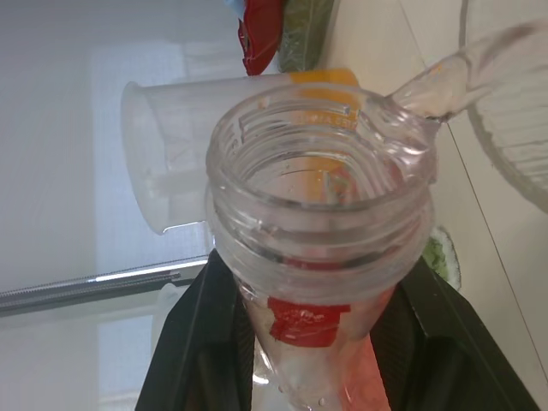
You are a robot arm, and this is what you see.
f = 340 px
<question>What depth would a depth sensor at the camera report for the surface at [536, 154]? A rough figure will do.</question>
<answer>Around 6 inches</answer>
<question>Report the depth value at the surface at [323, 41]. A rough figure will do.</question>
<answer>Around 18 inches</answer>
<question>what is distance between the surface at [530, 316] and the surface at [156, 250]
A rough figure will do.</question>
<answer>Around 28 inches</answer>
<question>Next: the surface at [530, 316] or the surface at [94, 127], which is closer to the camera?</question>
<answer>The surface at [530, 316]</answer>
